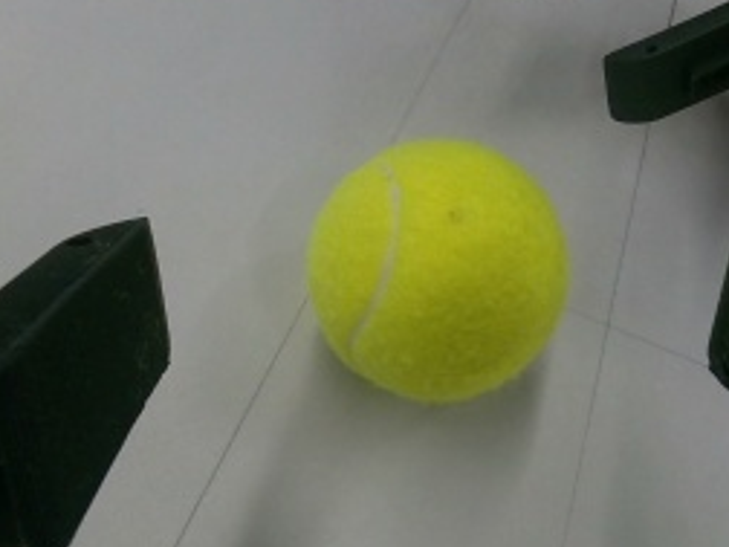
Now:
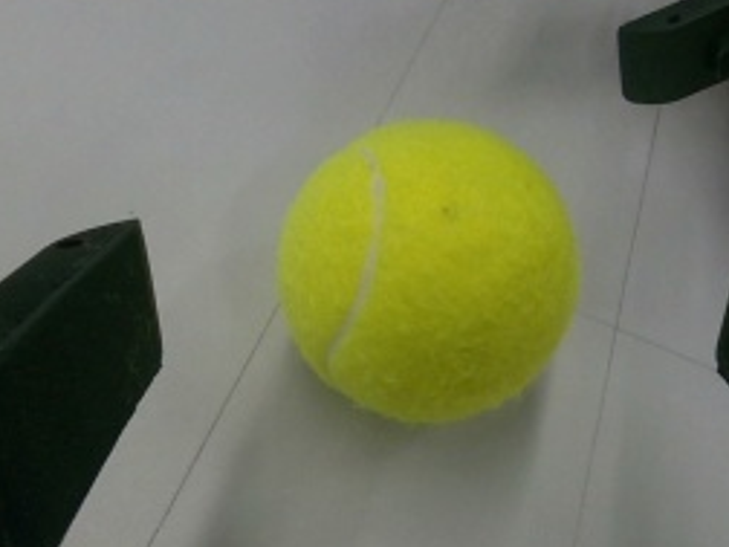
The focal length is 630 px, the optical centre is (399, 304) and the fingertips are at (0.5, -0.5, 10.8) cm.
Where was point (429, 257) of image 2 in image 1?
[438, 253]
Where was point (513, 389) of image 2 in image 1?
[512, 369]
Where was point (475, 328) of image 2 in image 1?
[478, 313]
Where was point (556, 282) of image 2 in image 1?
[548, 275]
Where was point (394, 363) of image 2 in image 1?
[409, 344]
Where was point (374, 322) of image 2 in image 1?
[392, 309]
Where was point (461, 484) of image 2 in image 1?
[467, 460]
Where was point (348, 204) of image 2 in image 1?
[369, 209]
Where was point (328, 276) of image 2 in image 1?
[352, 271]
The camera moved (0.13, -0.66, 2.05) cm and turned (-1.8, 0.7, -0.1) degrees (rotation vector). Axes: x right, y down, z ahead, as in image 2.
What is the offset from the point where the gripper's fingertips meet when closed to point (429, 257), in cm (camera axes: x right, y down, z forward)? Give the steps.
Match in image 1: (438, 253)
Lens distortion: small
Corrected for the turn = (438, 253) rotated by (1.8, -0.7, 0.1) degrees = (430, 233)
Parallax in y = 233 - 257 = -24 px
Pixels from centre = 233 - 304 = -71 px
Depth = (focal length * move down - pixels from centre * move ahead) / parallax = (630 * (-0.66) - (-71) * 2.05) / (-24) = (-415.8 - (-145.55)) / (-24) = -270.25 / (-24) = 11.3 cm
Right of the camera = (x - centre x) * depth / focal length = (429 - 399) * 11.3 / 630 = 0.5 cm
Down from the camera = (y - centre y) * depth / focal length = (257 - 304) * 11.3 / 630 = -0.8 cm
Offset = (right, down, depth) - fingertips = (0.5, -0.8, 11.3) - (0.5, -0.5, 10.8) = (0.0, -0.3, 0.5) cm
Would the fingertips close on that exact spot? maybe
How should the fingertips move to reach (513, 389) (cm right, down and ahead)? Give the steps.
Match in image 1: (512, 369)
Lens distortion: small
Corrected for the turn = (512, 369) rotated by (1.8, -0.7, 0.1) degrees = (504, 349)
Parallax in y = 349 - 389 = -40 px
Pixels from centre = 349 - 304 = 45 px
Depth = (focal length * move down - pixels from centre * move ahead) / parallax = (630 * (-0.66) - 45 * 2.05) / (-40) = (-415.8 - 92.25) / (-40) = -508.05 / (-40) = 12.7 cm
Right of the camera = (x - centre x) * depth / focal length = (513 - 399) * 12.7 / 630 = 2.3 cm
Down from the camera = (y - centre y) * depth / focal length = (389 - 304) * 12.7 / 630 = 1.7 cm
Offset = (right, down, depth) - fingertips = (2.3, 1.7, 12.7) - (0.5, -0.5, 10.8) = (1.8, 2.2, 1.9) cm
Would the fingertips close on that exact spot? no
